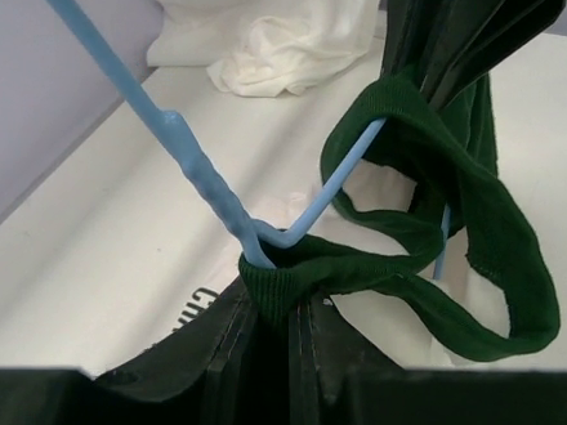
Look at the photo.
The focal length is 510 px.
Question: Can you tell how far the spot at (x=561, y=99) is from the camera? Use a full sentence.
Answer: The spot at (x=561, y=99) is at a depth of 0.567 m.

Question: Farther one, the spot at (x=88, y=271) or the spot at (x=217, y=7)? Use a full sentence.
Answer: Of the spot at (x=88, y=271) and the spot at (x=217, y=7), the one sitting further away is the spot at (x=217, y=7).

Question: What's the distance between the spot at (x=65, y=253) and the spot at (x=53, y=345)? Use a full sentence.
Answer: Measured in 3D, the distance from the spot at (x=65, y=253) to the spot at (x=53, y=345) is 0.114 m.

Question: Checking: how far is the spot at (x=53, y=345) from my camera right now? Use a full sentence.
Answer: The spot at (x=53, y=345) lies at roughly 0.493 m from the camera.

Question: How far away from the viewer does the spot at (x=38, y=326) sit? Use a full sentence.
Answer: The image puts the spot at (x=38, y=326) at a depth of 0.511 m.

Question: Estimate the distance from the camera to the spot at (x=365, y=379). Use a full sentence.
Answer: Measured from the camera, the spot at (x=365, y=379) is 0.034 m away.

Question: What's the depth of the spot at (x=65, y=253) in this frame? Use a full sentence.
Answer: The distance from the camera to the spot at (x=65, y=253) is 0.566 m.

